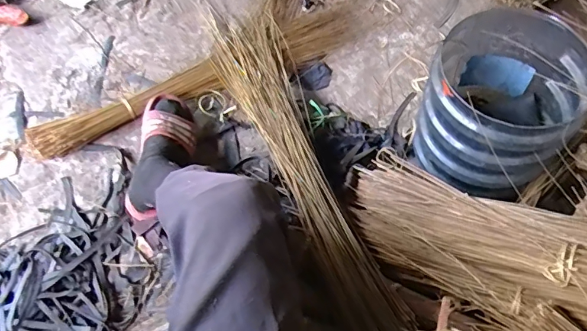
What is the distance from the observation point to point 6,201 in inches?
36.17

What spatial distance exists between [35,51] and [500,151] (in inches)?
40.04

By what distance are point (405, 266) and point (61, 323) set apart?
58.8 cm

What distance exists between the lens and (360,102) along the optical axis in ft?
3.49

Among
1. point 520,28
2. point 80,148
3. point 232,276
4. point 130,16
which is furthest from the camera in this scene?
point 130,16

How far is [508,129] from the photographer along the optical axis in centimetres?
68.6

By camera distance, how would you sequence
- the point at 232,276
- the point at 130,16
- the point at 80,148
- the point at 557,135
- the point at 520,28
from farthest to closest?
the point at 130,16 > the point at 80,148 > the point at 520,28 > the point at 557,135 > the point at 232,276

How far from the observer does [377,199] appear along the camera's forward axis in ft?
2.72

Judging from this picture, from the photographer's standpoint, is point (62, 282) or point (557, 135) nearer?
point (557, 135)

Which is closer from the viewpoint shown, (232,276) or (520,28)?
(232,276)

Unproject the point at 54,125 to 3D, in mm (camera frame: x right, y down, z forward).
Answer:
(-473, -79, 943)

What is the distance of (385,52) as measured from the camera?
1128 millimetres

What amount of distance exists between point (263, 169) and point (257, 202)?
1.402 feet

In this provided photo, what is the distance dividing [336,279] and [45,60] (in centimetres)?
83.8

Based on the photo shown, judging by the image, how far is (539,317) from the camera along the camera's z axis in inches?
23.08

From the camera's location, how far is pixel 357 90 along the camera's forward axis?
3.535ft

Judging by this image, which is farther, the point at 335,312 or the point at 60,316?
the point at 60,316

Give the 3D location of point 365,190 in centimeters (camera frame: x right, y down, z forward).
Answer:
(13.8, 4.8, 85.4)

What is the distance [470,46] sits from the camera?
2.691ft

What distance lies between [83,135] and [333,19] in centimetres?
65.4

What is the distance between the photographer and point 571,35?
738 millimetres

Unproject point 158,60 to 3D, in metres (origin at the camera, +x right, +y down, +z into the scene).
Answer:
(-0.317, -0.251, 1.110)

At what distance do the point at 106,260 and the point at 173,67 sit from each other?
47.9 cm
